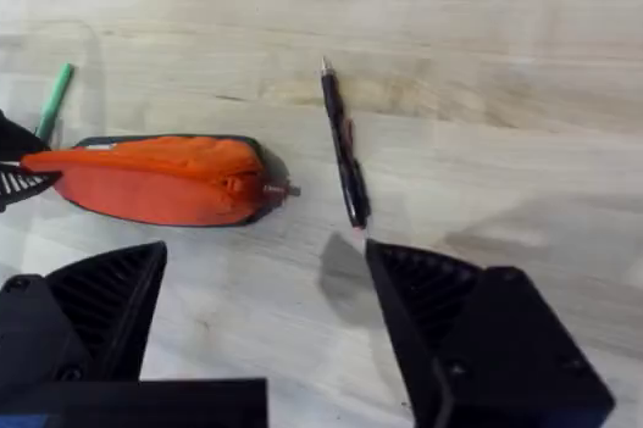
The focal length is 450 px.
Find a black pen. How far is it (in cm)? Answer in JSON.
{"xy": [354, 187], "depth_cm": 35.2}
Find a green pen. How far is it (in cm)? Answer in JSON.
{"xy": [50, 111], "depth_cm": 50.3}
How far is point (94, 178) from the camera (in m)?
0.376
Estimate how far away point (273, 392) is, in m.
0.383
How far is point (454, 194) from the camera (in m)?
0.330
